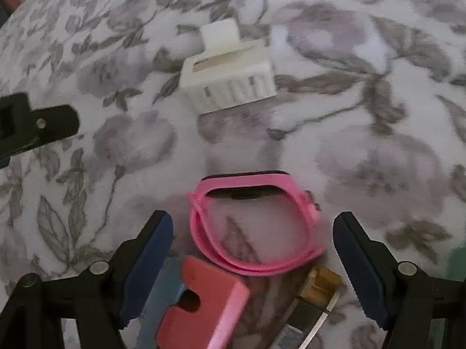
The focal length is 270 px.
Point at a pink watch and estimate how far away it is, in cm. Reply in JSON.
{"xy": [241, 186], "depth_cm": 12.4}
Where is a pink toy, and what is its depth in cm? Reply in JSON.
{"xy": [196, 337], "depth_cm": 9.5}
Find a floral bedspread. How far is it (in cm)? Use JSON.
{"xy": [428, 109], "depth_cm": 14.0}
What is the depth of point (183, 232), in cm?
13.7
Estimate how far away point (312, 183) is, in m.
0.136
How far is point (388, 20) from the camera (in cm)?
15.5
